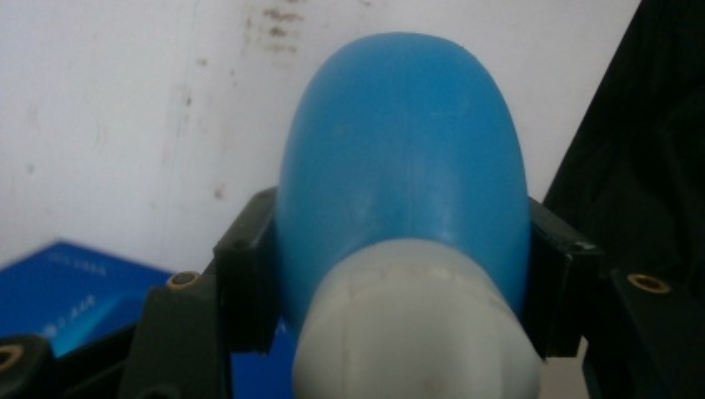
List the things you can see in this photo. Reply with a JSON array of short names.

["blue bottle with a white cap", "black gripper jaws", "white surface with brown marks", "flat blue item with light markings", "black area at the right"]

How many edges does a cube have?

A cube has 12 edges.

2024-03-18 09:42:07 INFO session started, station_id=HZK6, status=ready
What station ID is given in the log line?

The station ID is HZK6.

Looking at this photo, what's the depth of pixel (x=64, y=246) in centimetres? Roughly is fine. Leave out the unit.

31

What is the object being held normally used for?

Holding and pouring liquid

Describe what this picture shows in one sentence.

A black gripper holds a blue bottle with a white cap above a marked white surface, with a flat blue item at the lower left.

